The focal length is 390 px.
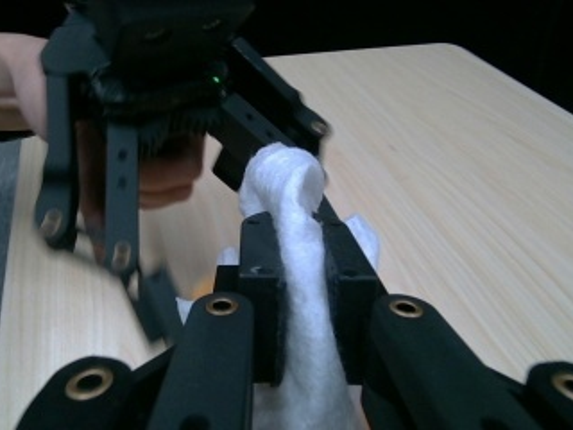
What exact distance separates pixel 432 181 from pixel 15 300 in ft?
1.13

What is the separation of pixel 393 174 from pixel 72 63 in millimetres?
296

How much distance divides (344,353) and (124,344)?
185 millimetres

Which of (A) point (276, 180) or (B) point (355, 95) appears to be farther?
(B) point (355, 95)

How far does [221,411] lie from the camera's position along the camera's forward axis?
0.154ft

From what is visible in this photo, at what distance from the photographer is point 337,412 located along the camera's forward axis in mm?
75

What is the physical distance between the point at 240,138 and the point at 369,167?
0.783 feet

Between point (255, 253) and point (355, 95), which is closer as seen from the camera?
point (255, 253)

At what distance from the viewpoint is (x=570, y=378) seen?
0.06 meters

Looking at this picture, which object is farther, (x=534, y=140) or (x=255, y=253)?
(x=534, y=140)

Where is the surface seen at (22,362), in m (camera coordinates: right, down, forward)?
(-0.149, 0.084, 0.206)

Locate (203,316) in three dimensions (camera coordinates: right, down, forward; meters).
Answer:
(-0.014, 0.017, 0.066)

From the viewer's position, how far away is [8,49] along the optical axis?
0.21m

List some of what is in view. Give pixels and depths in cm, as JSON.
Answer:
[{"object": "white wipe", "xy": [285, 189], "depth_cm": 10.1}]

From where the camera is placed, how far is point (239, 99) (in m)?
0.16

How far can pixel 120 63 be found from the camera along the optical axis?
0.13 meters

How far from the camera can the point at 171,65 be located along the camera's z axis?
144mm

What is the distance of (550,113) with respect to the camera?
0.49 m
